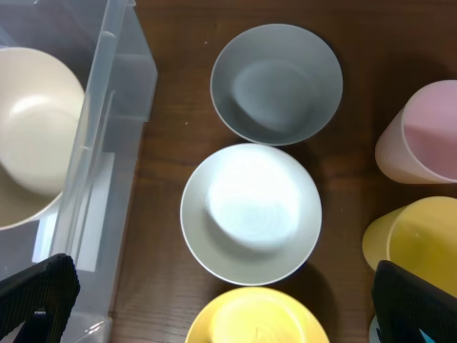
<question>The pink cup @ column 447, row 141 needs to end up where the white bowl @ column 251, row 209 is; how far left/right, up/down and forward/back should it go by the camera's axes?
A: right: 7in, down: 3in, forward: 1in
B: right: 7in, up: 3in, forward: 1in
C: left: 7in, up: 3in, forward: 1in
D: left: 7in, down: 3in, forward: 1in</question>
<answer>D</answer>
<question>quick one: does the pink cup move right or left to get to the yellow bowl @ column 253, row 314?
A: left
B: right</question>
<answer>A</answer>
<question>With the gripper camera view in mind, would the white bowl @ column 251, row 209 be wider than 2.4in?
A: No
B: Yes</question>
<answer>B</answer>
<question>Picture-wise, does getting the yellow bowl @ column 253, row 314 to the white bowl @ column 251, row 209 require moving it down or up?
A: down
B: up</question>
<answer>B</answer>
